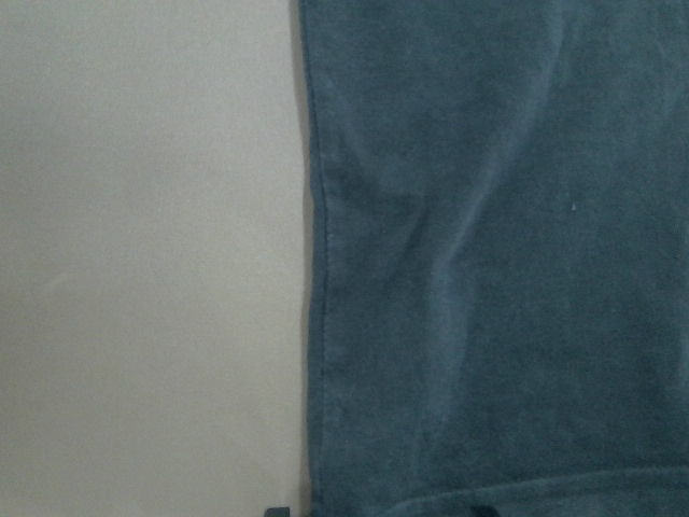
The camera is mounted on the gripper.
Operator: I wonder if pixel (207, 448) is further away from the camera than pixel (632, 254).
Robot: no
Operator: From the camera, how far is pixel (636, 205) (centimeters)?
Robot: 17.8 centimeters
Operator: Give me the depth of pixel (336, 150). Measure in centimeters.
Robot: 16.8 centimeters
